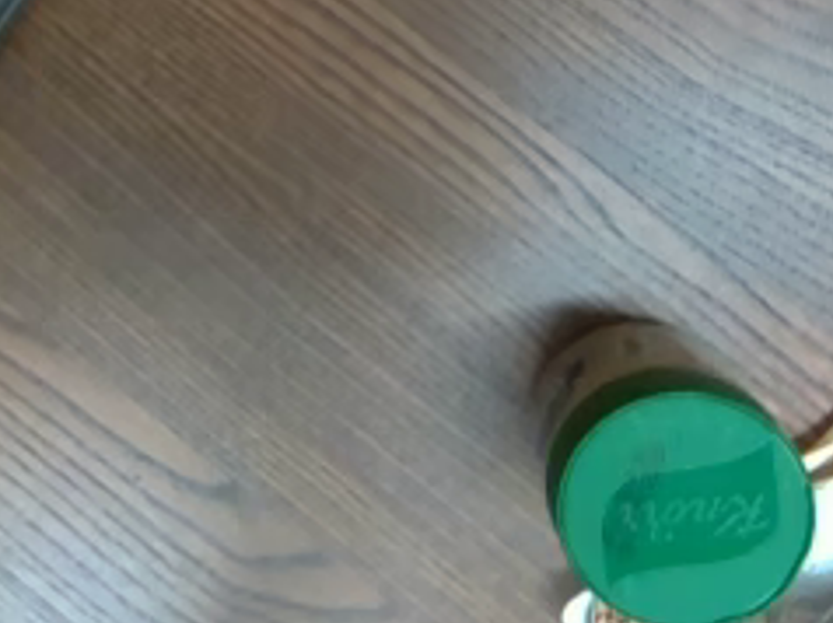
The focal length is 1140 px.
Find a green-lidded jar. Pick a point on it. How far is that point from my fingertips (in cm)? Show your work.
Where the fingertips would meet: at (258, 574), depth ≈ 9.5 cm
Green-lidded jar: at (673, 463), depth ≈ 30.0 cm
Forward = object depth - fingertip depth = 30.0 - 9.5 = 20.5 cm
Right of the fingertips ≈ 10.8 cm
Down from the fingertips ≈ 4.3 cm
Total distance = √(forward² + right² + down²) = √(20.5² + 10.8² + 4.3²) = 23.6 cm
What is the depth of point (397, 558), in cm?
39.8
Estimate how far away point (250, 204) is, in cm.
39.5
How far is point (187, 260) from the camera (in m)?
0.40
